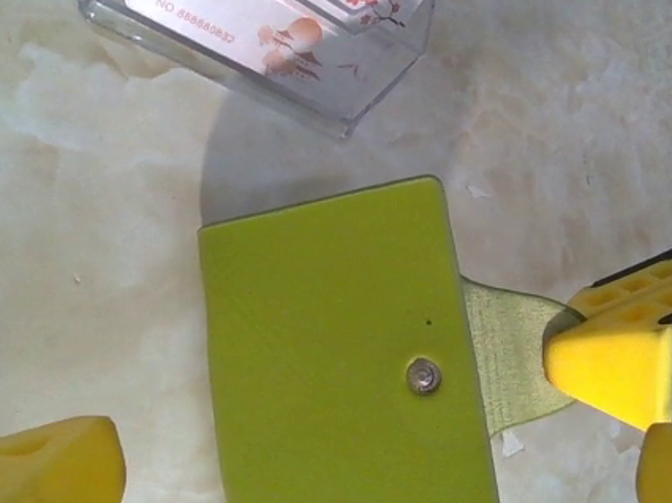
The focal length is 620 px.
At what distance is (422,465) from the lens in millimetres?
154

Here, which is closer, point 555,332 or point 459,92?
point 555,332

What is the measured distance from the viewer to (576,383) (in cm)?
18.6

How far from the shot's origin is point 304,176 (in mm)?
233

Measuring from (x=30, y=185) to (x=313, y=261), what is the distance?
0.264 ft

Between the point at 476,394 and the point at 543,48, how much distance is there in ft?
0.94

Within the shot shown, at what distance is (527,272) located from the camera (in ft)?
1.01

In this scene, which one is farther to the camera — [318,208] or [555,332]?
[555,332]

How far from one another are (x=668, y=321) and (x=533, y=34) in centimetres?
25.2

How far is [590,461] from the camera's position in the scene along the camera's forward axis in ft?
1.01

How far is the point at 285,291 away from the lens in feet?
0.55

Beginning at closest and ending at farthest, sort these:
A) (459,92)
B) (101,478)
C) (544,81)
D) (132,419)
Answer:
(101,478) < (132,419) < (459,92) < (544,81)

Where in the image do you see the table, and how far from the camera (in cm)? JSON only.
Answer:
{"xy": [22, 234], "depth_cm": 16.9}

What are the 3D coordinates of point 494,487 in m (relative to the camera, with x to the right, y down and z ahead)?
(0.039, 0.057, 0.151)

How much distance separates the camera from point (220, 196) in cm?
20.9

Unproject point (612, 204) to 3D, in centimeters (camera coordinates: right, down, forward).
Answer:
(17.5, -2.9, 38.2)

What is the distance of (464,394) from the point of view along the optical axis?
15.2 cm

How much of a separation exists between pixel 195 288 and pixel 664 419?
14.3 centimetres
